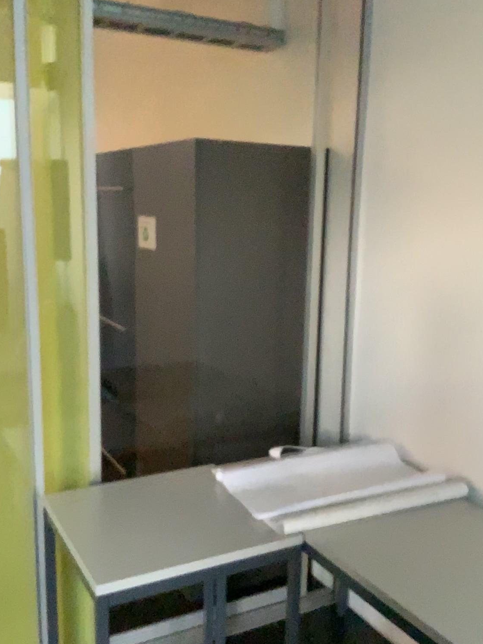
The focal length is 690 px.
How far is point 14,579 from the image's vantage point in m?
2.33

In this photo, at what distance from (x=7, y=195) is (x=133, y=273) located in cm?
116

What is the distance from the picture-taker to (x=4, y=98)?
2.06 meters

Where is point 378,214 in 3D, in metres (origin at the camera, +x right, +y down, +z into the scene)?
(0.52, -0.40, 2.59)

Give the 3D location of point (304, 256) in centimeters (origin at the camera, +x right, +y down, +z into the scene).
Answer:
(26, -27, 282)

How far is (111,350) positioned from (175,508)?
4.59 feet

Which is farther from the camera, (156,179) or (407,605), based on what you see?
(156,179)

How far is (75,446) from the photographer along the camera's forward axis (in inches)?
92.5

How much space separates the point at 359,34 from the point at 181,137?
5.49ft

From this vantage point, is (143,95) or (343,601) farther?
(143,95)

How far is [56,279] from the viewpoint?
2.23 m

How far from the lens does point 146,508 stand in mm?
2110

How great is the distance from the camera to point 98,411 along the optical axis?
8.89ft

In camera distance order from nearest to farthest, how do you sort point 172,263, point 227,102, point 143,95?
point 172,263, point 227,102, point 143,95

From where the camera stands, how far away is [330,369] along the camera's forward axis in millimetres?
2943

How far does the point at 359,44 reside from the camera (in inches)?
105

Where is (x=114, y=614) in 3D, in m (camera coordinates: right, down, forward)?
(-0.51, 1.18, 2.81)

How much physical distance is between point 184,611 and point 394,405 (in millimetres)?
1238

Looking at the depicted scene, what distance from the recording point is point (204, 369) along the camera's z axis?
2746mm

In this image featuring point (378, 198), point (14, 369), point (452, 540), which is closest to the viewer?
point (452, 540)

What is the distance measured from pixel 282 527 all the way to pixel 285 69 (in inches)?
81.1

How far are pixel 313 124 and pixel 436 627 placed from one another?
1.83 m

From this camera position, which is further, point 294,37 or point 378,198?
point 294,37
